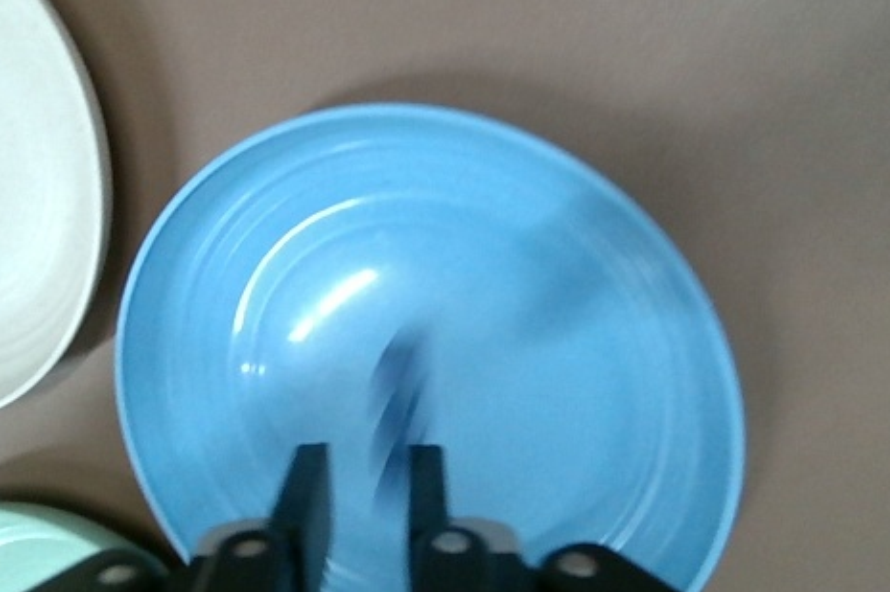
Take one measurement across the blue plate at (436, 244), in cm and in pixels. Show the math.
Physical size: about 19.5 cm
Opposite edges: (126, 443), (711, 304)
Size in the image = sqrt((711 - 126)^2 + (443 - 304)^2) = 601 px
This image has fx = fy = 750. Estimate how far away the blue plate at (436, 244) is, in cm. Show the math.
Distance from the camera = focal length * physical size / size in the image = 750 * 19.5 / 601 = 24.3 cm
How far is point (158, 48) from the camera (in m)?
0.252
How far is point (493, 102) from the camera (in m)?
0.226
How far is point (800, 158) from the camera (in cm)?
20.8
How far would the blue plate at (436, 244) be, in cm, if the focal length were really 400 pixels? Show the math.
Distance from the camera = focal length * physical size / size in the image = 400 * 19.5 / 601 = 13.0 cm
